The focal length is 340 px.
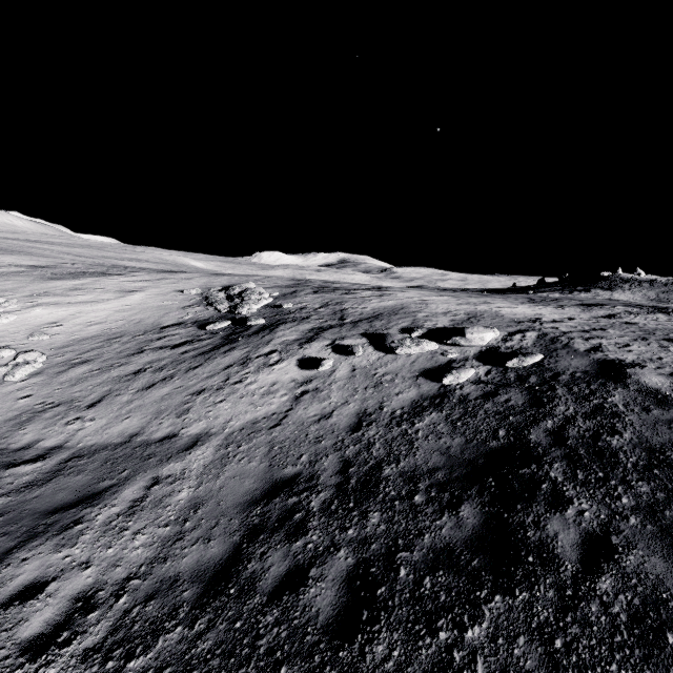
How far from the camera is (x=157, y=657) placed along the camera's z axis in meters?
4.38

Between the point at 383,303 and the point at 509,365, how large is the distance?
869 centimetres

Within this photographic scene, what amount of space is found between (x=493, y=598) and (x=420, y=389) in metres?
5.32

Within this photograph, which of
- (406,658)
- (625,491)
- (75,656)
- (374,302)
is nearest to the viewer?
(406,658)

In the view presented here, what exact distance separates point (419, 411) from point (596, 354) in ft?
18.9

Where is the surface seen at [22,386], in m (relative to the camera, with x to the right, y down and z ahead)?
(-11.61, 1.85, 12.45)

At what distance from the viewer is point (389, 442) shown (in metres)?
7.51

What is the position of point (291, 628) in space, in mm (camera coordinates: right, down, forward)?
(-585, 3818, 4402)

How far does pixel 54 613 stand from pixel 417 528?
18.5ft

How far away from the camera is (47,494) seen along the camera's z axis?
24.4ft

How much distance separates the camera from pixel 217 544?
582cm

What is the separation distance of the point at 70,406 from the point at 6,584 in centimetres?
681

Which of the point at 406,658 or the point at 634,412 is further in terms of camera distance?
the point at 634,412

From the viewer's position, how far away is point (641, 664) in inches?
137

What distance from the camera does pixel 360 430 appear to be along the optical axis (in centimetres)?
808

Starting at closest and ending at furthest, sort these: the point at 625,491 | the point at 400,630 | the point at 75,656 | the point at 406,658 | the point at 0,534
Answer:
1. the point at 406,658
2. the point at 400,630
3. the point at 75,656
4. the point at 625,491
5. the point at 0,534

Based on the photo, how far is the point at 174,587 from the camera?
5230 mm

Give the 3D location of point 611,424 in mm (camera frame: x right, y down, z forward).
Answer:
(5558, 1775, 6801)

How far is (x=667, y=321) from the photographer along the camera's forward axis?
17266mm

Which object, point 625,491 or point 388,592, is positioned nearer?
point 388,592

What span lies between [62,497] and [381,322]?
11387 mm

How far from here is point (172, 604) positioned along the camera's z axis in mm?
4992

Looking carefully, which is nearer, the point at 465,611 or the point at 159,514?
the point at 465,611
